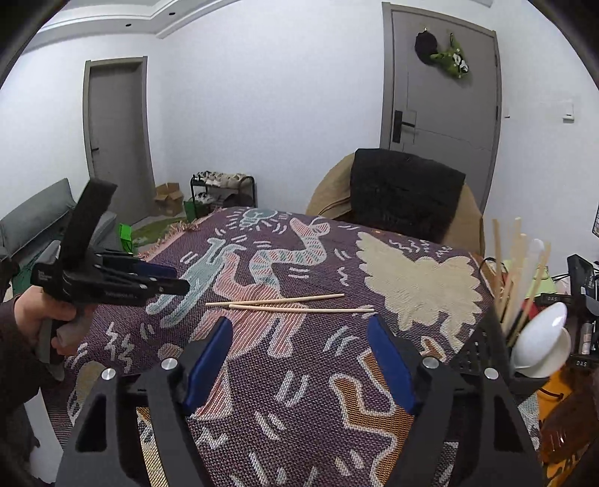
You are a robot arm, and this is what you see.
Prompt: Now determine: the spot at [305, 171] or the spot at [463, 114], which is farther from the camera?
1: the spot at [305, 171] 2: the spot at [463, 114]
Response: 1: the spot at [305, 171]

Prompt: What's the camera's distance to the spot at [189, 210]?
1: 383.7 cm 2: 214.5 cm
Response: 2: 214.5 cm

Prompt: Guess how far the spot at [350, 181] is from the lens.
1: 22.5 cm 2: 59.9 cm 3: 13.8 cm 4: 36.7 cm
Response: 2: 59.9 cm

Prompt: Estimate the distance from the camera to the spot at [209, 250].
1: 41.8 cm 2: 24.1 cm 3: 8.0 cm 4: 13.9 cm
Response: 1: 41.8 cm

